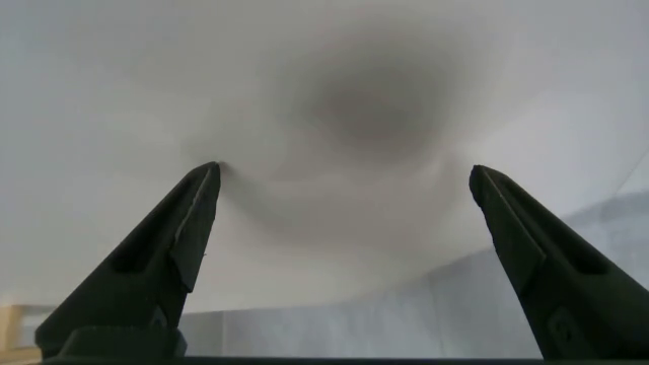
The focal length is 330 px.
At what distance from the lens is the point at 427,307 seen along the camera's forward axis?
0.631 m

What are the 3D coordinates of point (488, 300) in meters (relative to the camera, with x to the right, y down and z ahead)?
(0.289, 0.204, 0.578)

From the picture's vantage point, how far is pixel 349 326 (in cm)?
71.0

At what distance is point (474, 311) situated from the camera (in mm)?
586

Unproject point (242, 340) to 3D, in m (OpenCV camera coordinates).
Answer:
(-0.206, 0.401, 0.848)

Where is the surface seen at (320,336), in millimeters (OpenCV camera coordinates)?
(-5, 341, 742)

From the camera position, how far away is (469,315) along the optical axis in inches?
23.22

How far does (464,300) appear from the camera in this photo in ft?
1.963

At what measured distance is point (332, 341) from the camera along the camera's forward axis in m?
0.725

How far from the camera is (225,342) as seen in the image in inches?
32.92

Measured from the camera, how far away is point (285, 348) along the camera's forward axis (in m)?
0.787

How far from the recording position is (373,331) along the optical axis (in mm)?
679
